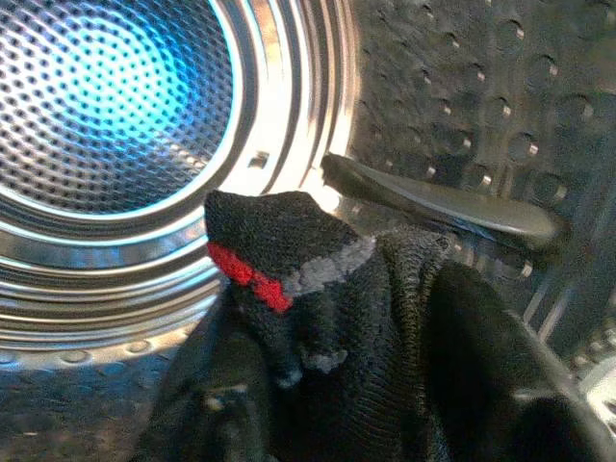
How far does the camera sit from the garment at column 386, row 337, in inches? Around 2.8 inches.
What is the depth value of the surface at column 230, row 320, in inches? 2.6 inches or so.
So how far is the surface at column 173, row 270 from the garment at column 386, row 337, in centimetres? Just about 45.6 centimetres.
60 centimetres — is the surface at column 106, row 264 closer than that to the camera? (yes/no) yes
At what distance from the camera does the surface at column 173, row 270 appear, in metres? The camera is 0.487 metres from the surface at column 173, row 270.
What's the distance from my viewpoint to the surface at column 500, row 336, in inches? Depth: 2.5 inches.
